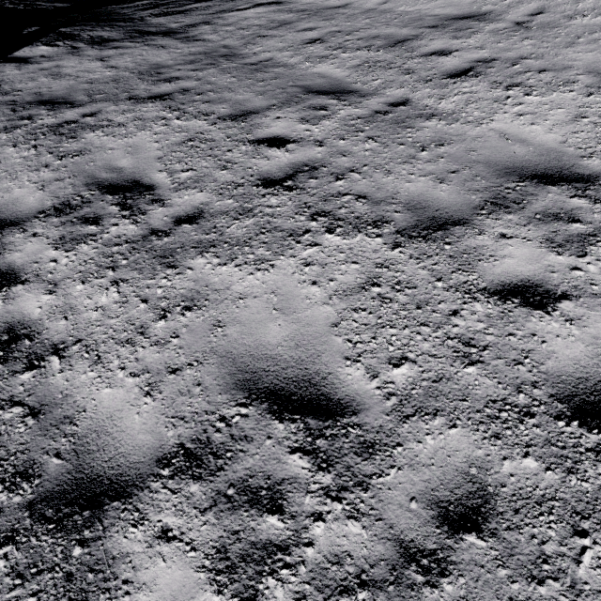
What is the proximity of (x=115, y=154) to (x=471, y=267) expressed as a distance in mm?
5634

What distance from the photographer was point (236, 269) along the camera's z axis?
339 centimetres

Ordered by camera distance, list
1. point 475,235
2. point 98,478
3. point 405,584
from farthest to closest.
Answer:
point 475,235 → point 98,478 → point 405,584

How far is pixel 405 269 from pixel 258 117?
13.3 ft

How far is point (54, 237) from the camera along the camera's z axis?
4.02 metres

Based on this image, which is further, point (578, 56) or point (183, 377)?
point (578, 56)

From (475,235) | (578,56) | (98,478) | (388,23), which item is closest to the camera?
(98,478)

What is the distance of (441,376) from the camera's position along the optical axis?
2.56m

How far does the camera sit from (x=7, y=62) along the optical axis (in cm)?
852

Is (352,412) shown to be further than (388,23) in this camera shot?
No

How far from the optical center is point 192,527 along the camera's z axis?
217 centimetres

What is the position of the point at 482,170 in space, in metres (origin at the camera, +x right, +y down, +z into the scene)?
(2.37, -1.70, 3.92)

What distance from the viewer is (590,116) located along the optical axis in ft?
13.7

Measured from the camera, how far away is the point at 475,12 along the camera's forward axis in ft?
22.3

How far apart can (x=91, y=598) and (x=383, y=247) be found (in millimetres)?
3726

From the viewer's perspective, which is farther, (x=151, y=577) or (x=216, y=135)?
(x=216, y=135)

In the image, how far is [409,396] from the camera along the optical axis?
8.19ft

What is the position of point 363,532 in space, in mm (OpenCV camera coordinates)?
(432, 1585, 2049)

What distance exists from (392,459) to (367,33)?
29.9ft

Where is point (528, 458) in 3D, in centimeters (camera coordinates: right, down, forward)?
(164, 114, 216)

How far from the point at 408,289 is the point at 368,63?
19.2 feet

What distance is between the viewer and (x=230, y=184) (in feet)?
14.3

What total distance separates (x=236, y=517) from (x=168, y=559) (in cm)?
51
